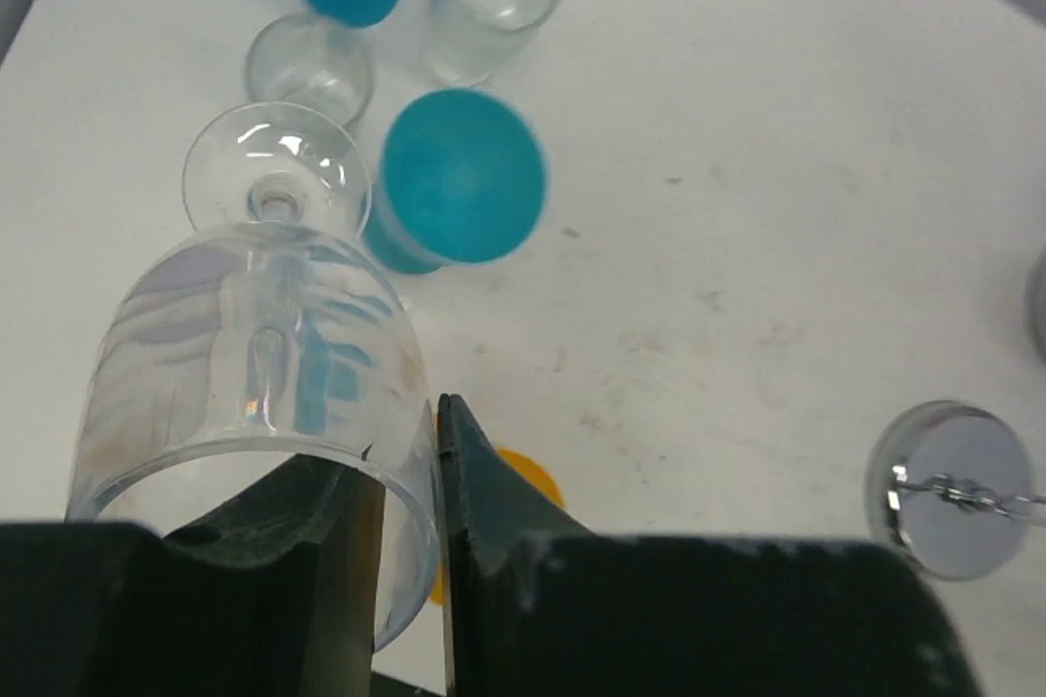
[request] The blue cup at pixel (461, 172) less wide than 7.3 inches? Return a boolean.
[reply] True
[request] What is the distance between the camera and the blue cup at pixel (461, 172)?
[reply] 34.1 centimeters.
